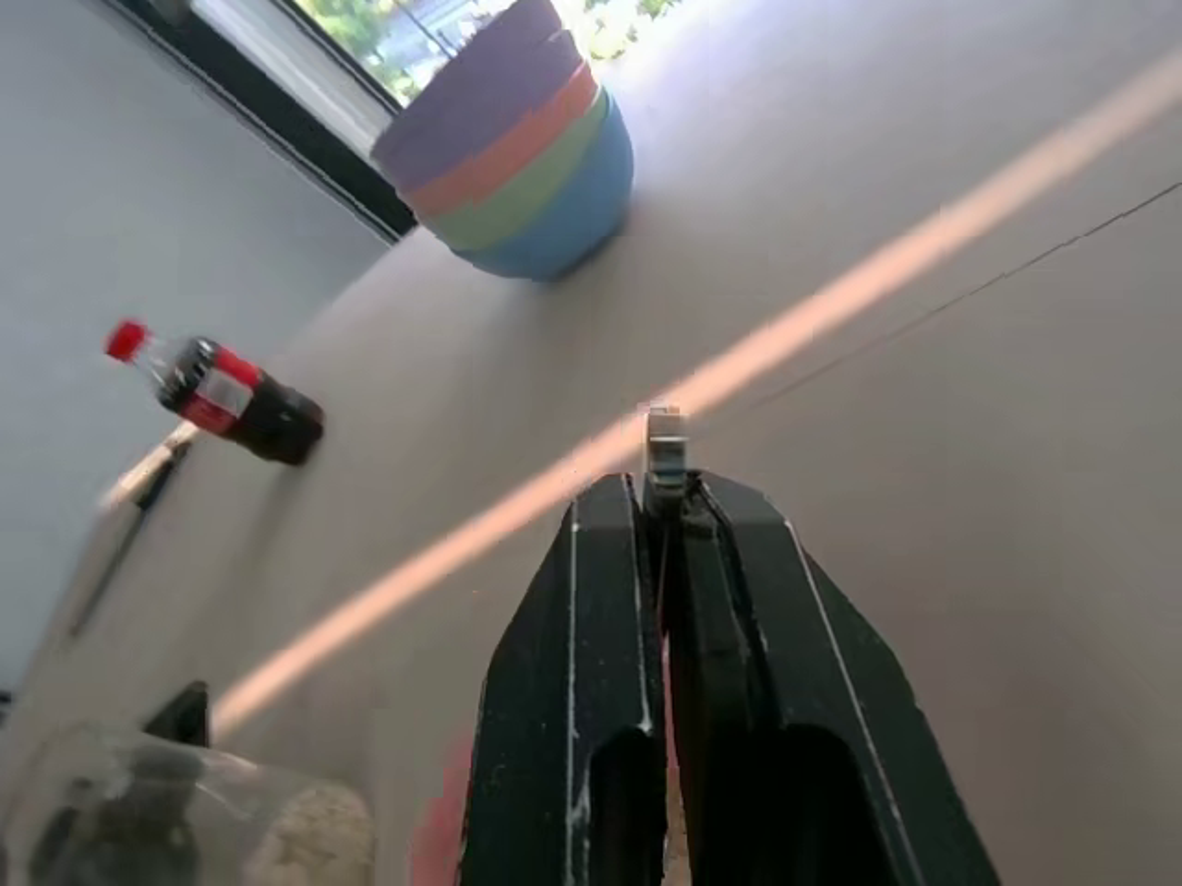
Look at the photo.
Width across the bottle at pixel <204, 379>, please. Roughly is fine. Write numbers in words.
six centimetres
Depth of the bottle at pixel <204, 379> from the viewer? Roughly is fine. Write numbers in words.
forty-nine centimetres
